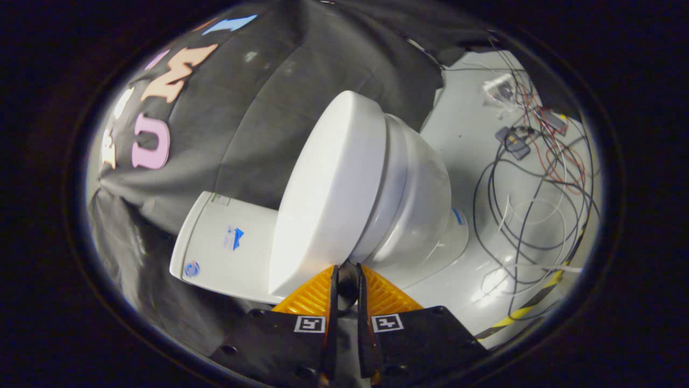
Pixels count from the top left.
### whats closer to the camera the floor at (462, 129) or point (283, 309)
Point (283, 309).

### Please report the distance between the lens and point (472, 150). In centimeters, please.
48.4cm.

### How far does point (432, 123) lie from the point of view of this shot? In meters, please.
0.685m.

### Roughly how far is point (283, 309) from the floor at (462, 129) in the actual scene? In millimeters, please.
776mm.

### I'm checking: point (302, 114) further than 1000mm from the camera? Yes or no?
No.

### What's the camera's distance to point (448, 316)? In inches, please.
2.4in.

